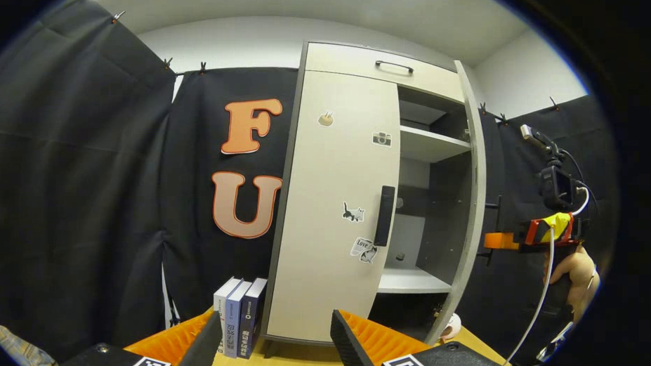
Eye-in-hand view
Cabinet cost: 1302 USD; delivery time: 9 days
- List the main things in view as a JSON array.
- ["cabinet", "books", "stickers", "letter cutouts", "black curtains", "gripper fingers", "cable", "hand"]
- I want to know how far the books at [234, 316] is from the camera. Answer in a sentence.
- The camera sees the books at [234, 316] at a depth of 461 millimeters.
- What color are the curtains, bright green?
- No, the curtains are black.
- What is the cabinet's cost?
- 1302 USD
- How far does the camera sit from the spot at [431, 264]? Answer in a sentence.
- From the lens, the spot at [431, 264] is about 682 millimeters away.
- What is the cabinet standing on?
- It stands on a yellowish, wood-toned surface.
